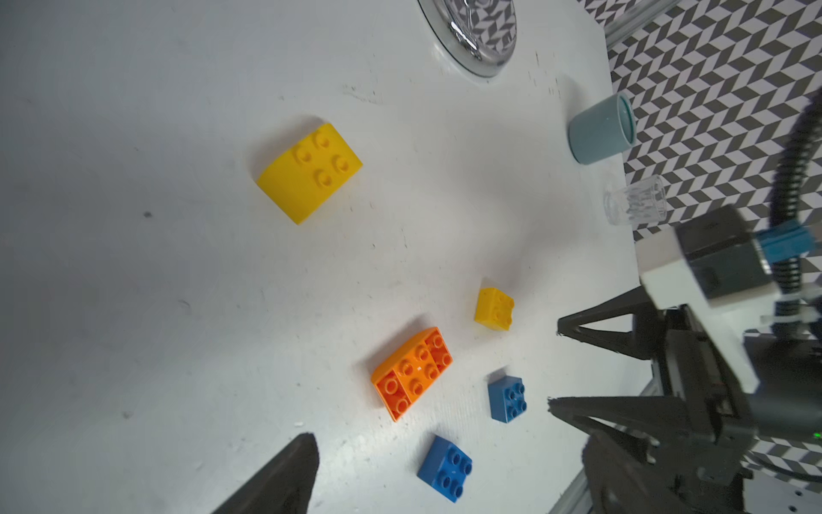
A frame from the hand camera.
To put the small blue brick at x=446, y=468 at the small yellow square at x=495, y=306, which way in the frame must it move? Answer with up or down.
Up.

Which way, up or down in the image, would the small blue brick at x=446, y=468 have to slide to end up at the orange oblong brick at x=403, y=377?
Up.

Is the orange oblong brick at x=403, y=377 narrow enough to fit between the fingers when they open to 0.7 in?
No.

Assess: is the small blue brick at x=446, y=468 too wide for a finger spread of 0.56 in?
Yes.

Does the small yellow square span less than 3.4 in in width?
Yes.

